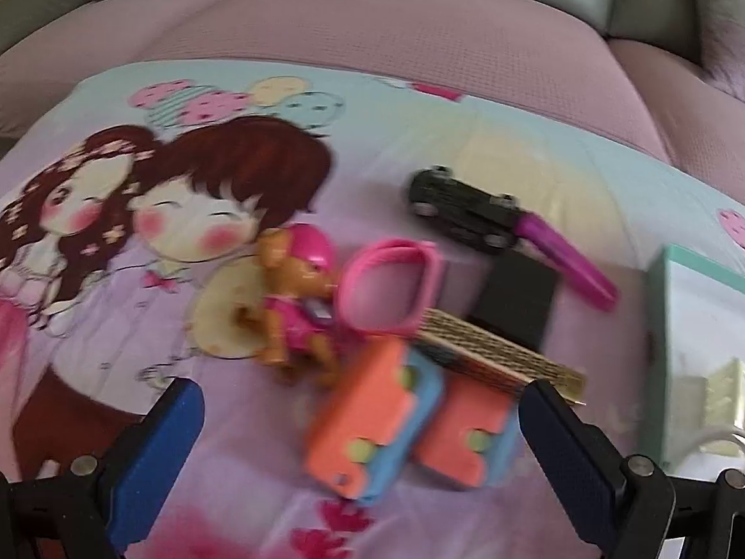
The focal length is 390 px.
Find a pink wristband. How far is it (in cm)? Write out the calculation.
Location: (394, 250)
Endpoints: (339, 283), (437, 292)
Apparent span = sqrt((437 - 339)**2 + (292 - 283)**2) = 98 px
Physical span ~ 5.0 cm
Distance from the camera = focal length * physical span / apparent span = 390 * 5.0 / 98 = 19.9 cm
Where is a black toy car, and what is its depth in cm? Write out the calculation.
Location: (476, 218)
Endpoints: (408, 185), (513, 231)
Apparent span = sqrt((513 - 408)**2 + (231 - 185)**2) = 115 px
Physical span ~ 6.6 cm
Distance from the camera = focal length * physical span / apparent span = 390 * 6.6 / 115 = 22.4 cm
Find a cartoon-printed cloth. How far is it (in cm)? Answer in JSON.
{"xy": [91, 275], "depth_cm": 21.4}
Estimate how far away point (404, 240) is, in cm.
21.0
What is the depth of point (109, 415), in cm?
16.7
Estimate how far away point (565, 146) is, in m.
0.29
